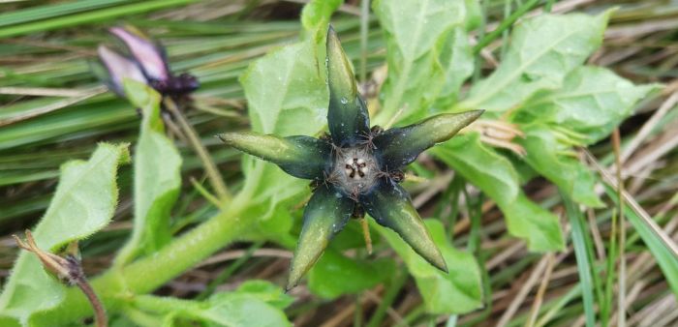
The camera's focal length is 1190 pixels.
1. Check whether the star-shaped flower bud at [353, 166] measures more than 90 millimeters from side to side.
(A) Yes (B) No
B
2. Planning a pinch grasp on the flower stem at [200, 151]: how wide is it? In millimeters, please.
2 millimeters.
3. How long would the flower stem at [200, 151] be if I held it up to a ruler?
(A) 11 millimeters (B) 24 millimeters
B
4. How long would the green flower petal at [344, 98] be if I held it up to a ruler? In millimeters, please.
19 millimeters.
5. So how far away from us is the broad oval leaf at [150, 176] in this picture?
(A) 321 millimeters (B) 225 millimeters
B
